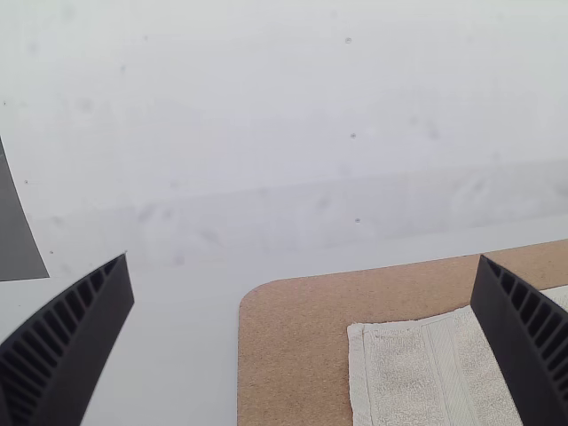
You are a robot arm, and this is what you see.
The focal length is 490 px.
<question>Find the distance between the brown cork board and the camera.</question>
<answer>Approximately 36.6 cm.</answer>
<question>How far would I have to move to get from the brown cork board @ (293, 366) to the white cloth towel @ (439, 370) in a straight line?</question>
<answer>Just about 11.3 cm.</answer>
